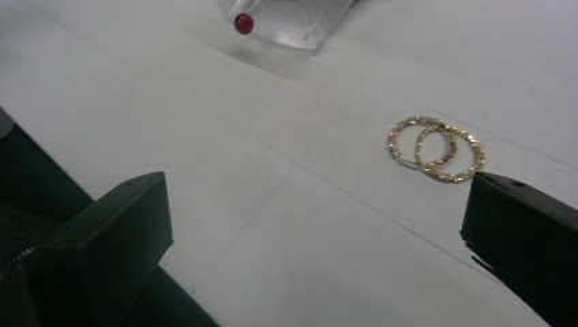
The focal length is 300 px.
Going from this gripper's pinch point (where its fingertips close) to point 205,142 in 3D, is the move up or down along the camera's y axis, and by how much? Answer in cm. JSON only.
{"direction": "up", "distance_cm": 2.3}

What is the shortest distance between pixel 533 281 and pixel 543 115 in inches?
7.53

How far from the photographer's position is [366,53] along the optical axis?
25.7 cm

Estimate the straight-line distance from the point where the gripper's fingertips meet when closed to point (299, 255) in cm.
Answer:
8.5

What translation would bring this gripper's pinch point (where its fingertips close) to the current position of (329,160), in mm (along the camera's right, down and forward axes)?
(20, -9, 97)

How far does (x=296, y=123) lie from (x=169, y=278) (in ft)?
0.454

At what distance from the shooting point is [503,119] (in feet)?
0.679

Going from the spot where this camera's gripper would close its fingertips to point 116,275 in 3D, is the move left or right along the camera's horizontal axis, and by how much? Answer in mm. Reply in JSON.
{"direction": "left", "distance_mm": 46}

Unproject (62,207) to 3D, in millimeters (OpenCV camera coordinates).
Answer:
(-173, 34, 225)

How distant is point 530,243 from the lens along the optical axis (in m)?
0.069

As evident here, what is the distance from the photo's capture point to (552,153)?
19.0cm

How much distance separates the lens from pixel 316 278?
0.569 ft

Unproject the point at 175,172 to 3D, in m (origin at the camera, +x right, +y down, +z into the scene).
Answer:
(-0.086, 0.007, 0.224)

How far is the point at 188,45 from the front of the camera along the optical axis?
0.974 feet

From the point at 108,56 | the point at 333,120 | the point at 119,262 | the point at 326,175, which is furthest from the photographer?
the point at 108,56

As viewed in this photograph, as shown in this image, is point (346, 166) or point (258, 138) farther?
point (258, 138)

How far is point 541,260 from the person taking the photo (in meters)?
0.066

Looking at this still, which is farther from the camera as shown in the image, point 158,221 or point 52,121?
point 52,121

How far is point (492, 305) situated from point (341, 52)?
8.36 inches

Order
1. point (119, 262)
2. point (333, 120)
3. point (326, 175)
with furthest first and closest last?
1. point (333, 120)
2. point (326, 175)
3. point (119, 262)

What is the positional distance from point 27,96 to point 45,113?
0.040 m

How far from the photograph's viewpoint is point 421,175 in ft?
0.638

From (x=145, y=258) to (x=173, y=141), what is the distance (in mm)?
178

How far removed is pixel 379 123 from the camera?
21.9 cm

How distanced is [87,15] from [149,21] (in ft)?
0.292

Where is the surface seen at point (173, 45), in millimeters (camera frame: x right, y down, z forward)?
(-117, -120, 300)

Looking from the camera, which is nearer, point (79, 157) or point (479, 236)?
point (479, 236)
